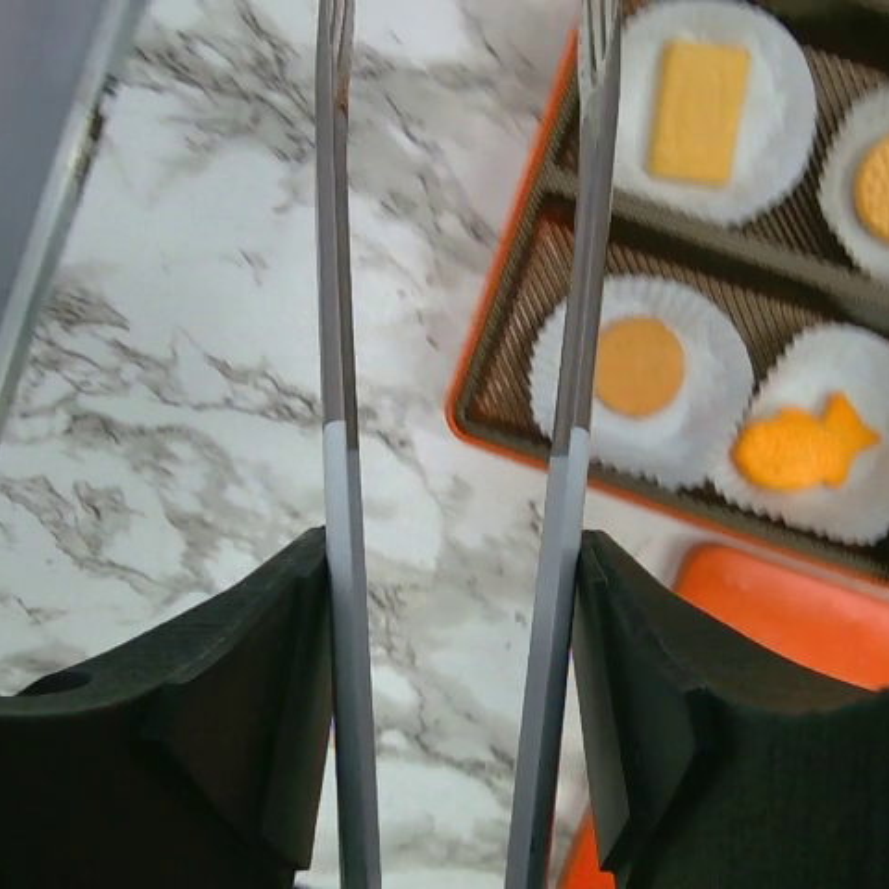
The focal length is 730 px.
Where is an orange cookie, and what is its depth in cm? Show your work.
Location: (639, 350)
Endpoints: (637, 417), (643, 318)
Apparent span = √((643 − 637)² + (417 − 318)²) = 99 px
Real span ≈ 4.4 cm
Depth = focal length × real span ÷ apparent span = 730 × 4.4 ÷ 99 = 32.4 cm
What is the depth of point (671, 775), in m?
0.07
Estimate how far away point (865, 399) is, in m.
0.32
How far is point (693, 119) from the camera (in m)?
0.30
